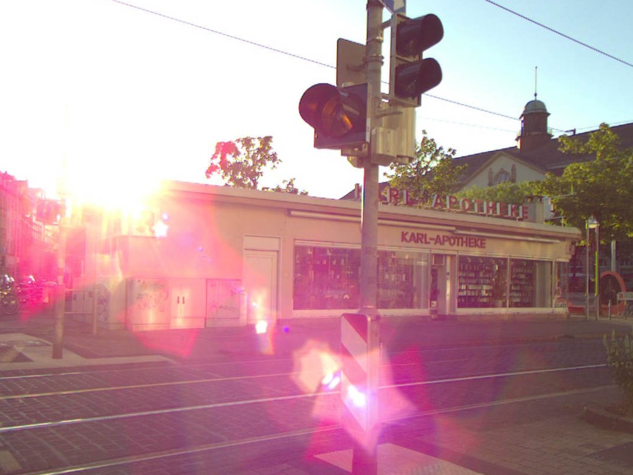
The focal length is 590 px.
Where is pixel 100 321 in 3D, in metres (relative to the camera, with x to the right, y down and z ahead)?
(-5.86, 2.17, 15.16)

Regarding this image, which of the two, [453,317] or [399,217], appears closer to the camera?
[399,217]

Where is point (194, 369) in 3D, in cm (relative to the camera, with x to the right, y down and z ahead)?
(-194, 201, 904)

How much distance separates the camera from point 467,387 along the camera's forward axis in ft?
28.3

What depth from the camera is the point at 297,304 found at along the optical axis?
66.0 feet

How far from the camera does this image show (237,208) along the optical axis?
58.5 ft

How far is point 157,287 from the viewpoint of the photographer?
606 inches

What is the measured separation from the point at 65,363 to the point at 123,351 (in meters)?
1.48

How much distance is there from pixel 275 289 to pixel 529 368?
919cm

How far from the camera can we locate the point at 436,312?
962 inches

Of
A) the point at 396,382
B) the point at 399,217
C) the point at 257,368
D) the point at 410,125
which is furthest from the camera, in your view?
the point at 399,217

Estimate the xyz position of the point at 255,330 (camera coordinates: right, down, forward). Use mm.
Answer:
(-1627, 2369, 15382)

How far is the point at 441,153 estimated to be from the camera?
1386 inches

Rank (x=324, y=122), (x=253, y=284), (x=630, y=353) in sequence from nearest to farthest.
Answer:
(x=324, y=122), (x=630, y=353), (x=253, y=284)

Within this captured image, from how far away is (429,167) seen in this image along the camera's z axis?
35.9m

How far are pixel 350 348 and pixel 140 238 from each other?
12.7 meters

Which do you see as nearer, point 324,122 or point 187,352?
point 324,122

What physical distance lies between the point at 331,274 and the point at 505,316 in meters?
8.41

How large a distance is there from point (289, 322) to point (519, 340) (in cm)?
649

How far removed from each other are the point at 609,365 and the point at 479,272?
218 ft

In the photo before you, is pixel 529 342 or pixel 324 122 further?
pixel 529 342

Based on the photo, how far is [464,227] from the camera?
24.6 m

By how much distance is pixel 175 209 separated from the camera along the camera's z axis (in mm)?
16435
